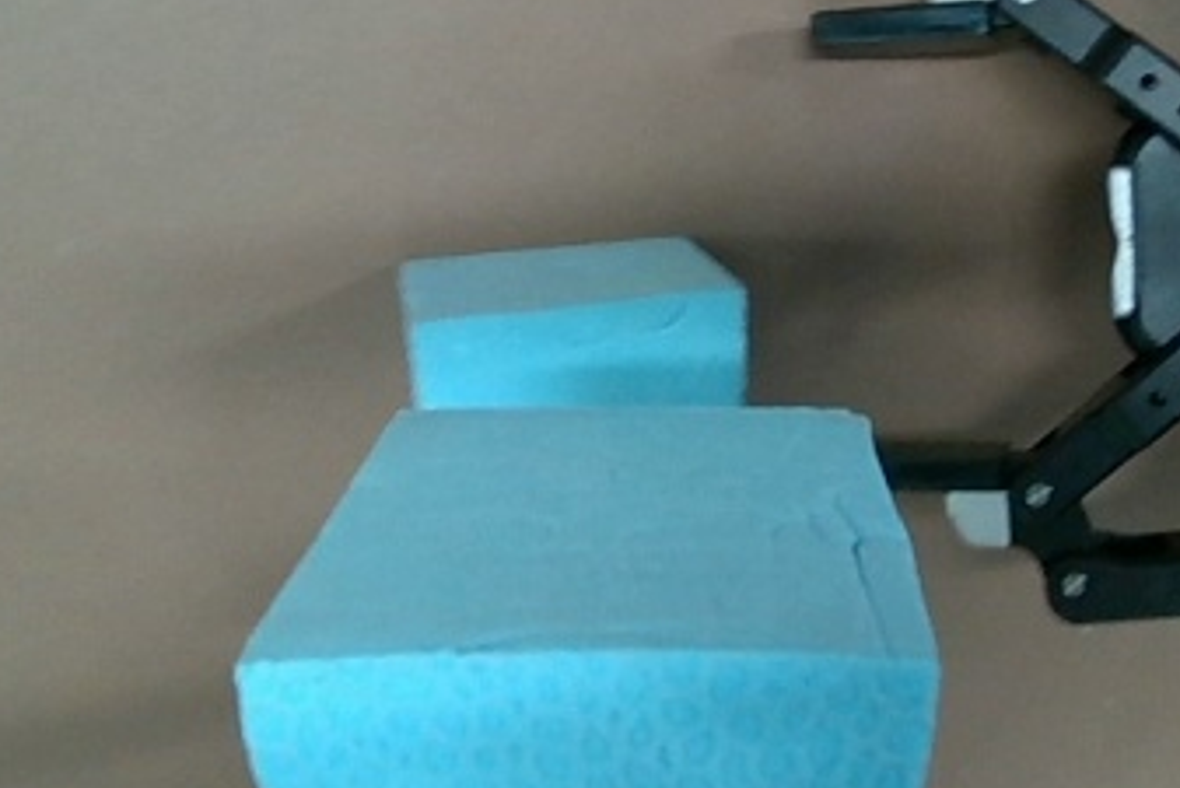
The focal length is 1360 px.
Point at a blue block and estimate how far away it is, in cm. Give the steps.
Position in the image: (593, 320)
Opposite edges: (408, 325), (747, 321)
Apparent size = √((747 - 408)² + (325 - 321)²) = 339 px
Real size ≈ 6.2 cm
Depth = focal length · real size / apparent size = 1360 · 6.2 / 339 = 24.9 cm
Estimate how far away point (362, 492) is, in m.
0.144
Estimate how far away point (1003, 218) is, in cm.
31.9
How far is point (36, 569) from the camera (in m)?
0.285
